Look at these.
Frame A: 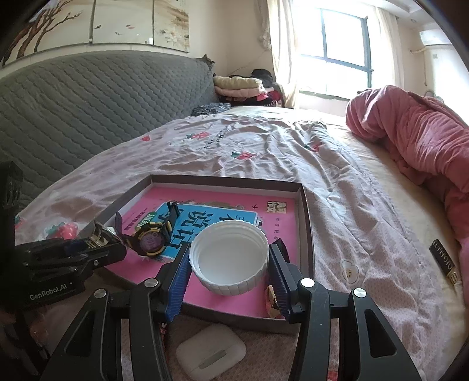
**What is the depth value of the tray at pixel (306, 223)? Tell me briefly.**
Somewhere near 0.211 meters.

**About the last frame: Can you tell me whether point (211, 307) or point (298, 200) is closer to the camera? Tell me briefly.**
Point (211, 307), by the look of it.

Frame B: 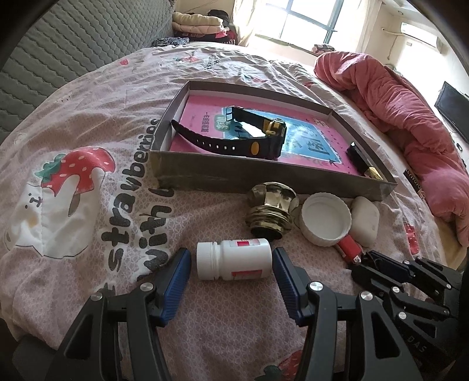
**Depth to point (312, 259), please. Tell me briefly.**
Around 0.136 meters.

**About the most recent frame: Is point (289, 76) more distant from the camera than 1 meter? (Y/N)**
N

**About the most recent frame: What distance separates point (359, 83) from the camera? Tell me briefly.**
About 0.544 meters.

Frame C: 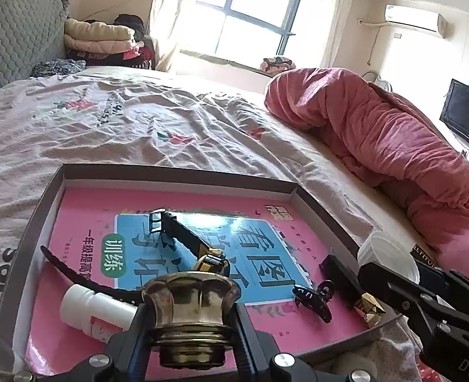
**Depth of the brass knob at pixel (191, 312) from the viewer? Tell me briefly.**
Approximately 0.088 meters.

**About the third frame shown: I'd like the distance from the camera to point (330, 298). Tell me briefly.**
I'd estimate 0.198 meters.

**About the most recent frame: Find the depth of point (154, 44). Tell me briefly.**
I'd say 2.123 meters.

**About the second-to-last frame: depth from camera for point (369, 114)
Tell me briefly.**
Estimated at 0.555 meters.

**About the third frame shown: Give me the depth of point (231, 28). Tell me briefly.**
3.065 meters from the camera.

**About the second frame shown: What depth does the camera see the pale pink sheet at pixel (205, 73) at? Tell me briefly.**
Approximately 0.364 meters.

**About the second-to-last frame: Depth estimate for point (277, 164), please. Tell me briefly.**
Point (277, 164) sits about 0.137 meters away.

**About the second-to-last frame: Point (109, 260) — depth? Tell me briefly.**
The depth is 0.097 meters.

